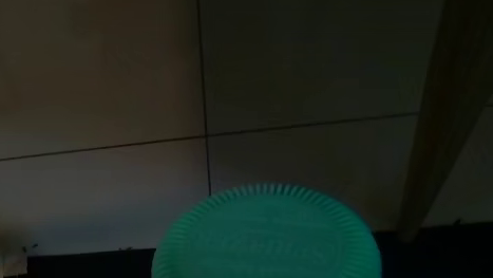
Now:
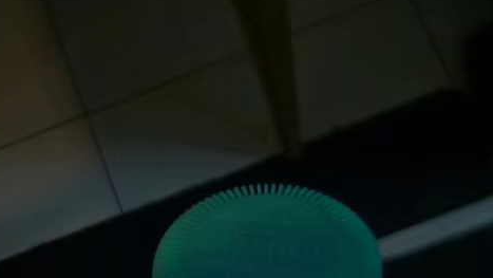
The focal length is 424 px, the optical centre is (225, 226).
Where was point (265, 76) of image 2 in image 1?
[426, 168]
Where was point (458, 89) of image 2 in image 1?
out of view
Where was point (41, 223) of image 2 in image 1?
[134, 228]
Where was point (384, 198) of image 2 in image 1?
out of view
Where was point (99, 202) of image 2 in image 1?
hidden
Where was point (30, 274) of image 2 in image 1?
[110, 274]
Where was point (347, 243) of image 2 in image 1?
on the gripper
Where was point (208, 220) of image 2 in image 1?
on the gripper
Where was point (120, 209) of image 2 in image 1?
hidden
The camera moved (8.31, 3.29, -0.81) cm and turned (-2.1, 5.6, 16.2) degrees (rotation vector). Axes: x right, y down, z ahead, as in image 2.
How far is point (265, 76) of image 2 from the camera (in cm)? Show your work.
In image 1: (426, 168)
Lens distortion: small
Without the rotation = (426, 168) rotated by (2.1, -5.6, -16.2) degrees = (354, 108)
Parallax in x = 354 - 265 = 89 px
Pixels from centre = 354 - 225 = 129 px
Depth = (focal length * move right - pixels from centre * move ahead) / parallax = (424 * 8.31 - 129 * (-0.81)) / 89 = (3523.44 - (-104.49)) / 89 = 3627.93 / 89 = 40.8 cm
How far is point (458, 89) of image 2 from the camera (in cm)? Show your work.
In image 1: out of view, so can't triangulate
Estimated depth: about 61.4 cm
